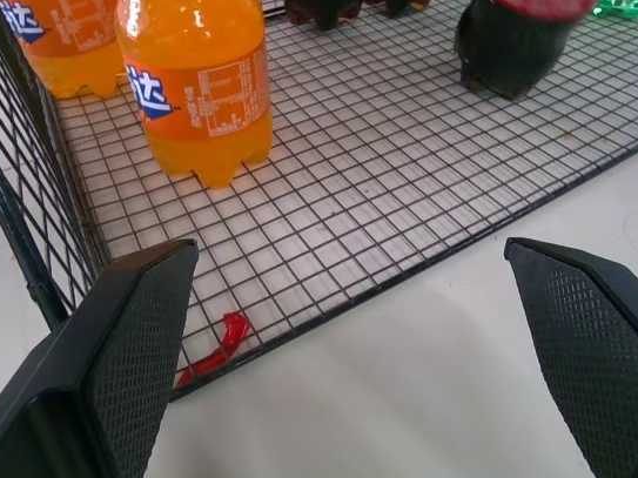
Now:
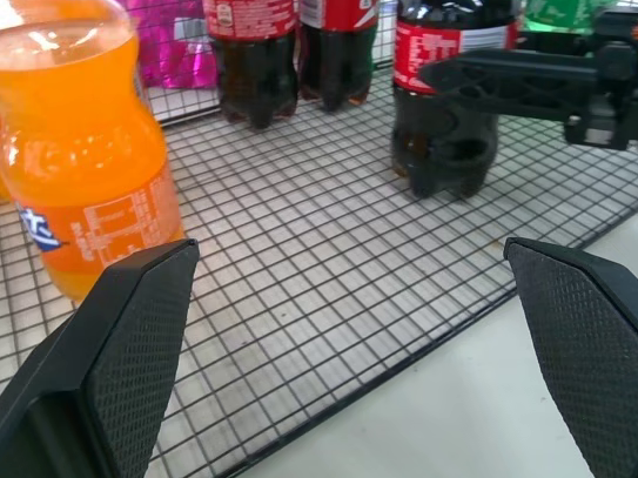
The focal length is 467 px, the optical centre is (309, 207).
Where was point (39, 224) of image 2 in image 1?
[153, 89]
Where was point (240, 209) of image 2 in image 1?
[314, 102]
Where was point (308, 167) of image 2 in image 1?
[376, 67]
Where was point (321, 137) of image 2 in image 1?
[386, 40]
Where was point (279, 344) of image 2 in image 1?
[367, 213]
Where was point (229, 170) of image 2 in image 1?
[299, 68]
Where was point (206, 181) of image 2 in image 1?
[277, 77]
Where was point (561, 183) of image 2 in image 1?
[631, 84]
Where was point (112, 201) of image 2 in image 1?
[220, 67]
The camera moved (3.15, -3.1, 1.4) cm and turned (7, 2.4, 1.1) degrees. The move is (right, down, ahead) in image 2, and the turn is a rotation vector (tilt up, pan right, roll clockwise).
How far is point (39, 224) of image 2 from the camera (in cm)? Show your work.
In image 1: (153, 89)
Lens distortion: small
Corrected for the turn = (153, 89) rotated by (-7, -2.4, -1.1) degrees = (133, 150)
Disparity in x = 133 - 39 = 94 px
Pixels from centre = 133 - 309 = -176 px
Depth = (focal length * move right - pixels from centre * move ahead) / disparity = (467 * 3.15 - (-176) * 1.4) / 94 = (1471.05 - (-246.4)) / 94 = 1717.45 / 94 = 18.3 cm
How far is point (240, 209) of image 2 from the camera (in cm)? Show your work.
In image 1: (314, 102)
Lens distortion: small
Corrected for the turn = (314, 102) rotated by (-7, -2.4, -1.1) degrees = (293, 161)
Disparity in x = 293 - 240 = 53 px
Pixels from centre = 293 - 309 = -16 px
Depth = (focal length * move right - pixels from centre * move ahead) / disparity = (467 * 3.15 - (-16) * 1.4) / 53 = (1471.05 - (-22.4)) / 53 = 1493.45 / 53 = 28.2 cm
